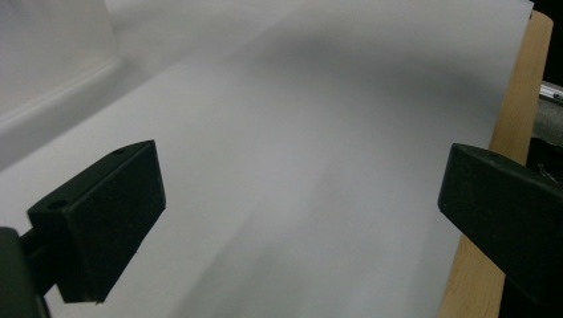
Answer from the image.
Of point (349, 85) and point (357, 27), the one farther from the camera is point (357, 27).
Seen from the camera, point (383, 249) lies at a depth of 14 centimetres.
In this photo, of point (25, 121) and point (510, 261), the more distant one is point (25, 121).
In the depth comparison of point (440, 113) and point (321, 167), the closer one is point (321, 167).
